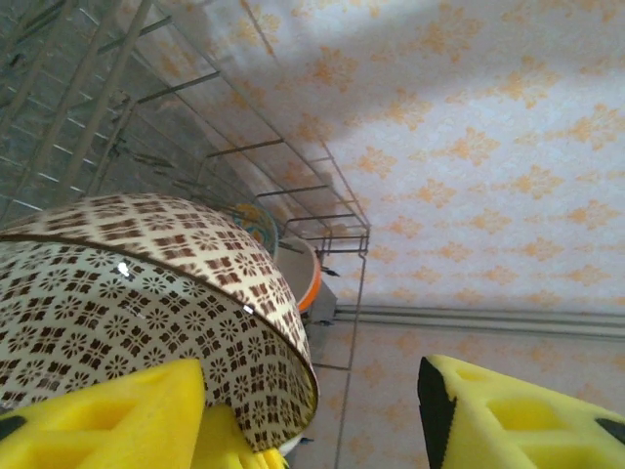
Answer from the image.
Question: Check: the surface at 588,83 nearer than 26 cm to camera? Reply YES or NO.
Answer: NO.

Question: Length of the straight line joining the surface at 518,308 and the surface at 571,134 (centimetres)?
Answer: I'd say 41.0 cm.

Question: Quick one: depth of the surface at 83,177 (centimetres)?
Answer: 40.2 cm from the camera.

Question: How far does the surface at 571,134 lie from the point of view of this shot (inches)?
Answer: I'd say 16.1 in.

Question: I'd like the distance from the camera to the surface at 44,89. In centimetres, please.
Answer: Its depth is about 37.3 cm.

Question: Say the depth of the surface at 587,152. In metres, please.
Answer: Close to 0.422 m.

